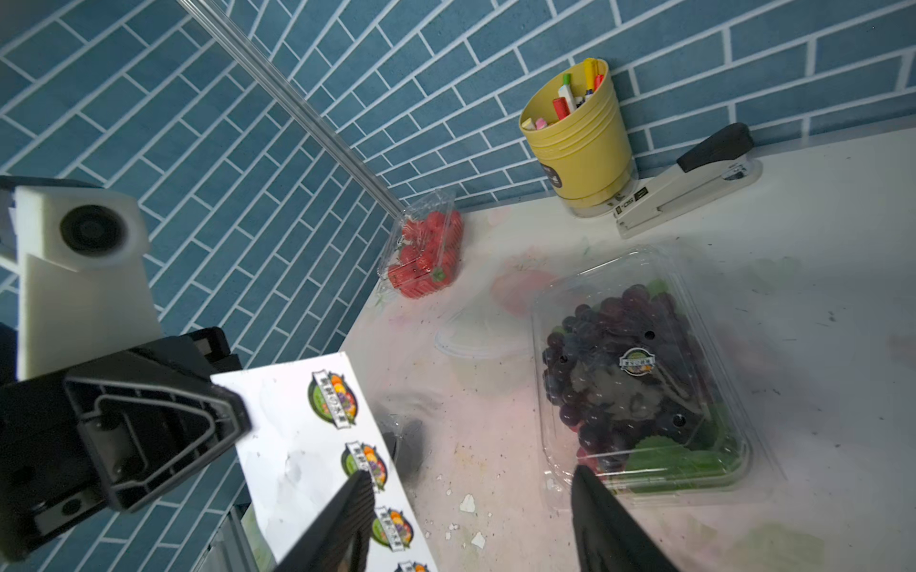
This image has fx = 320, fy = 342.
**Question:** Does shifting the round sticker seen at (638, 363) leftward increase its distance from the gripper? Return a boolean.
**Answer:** False

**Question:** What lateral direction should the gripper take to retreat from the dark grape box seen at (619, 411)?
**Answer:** Left.

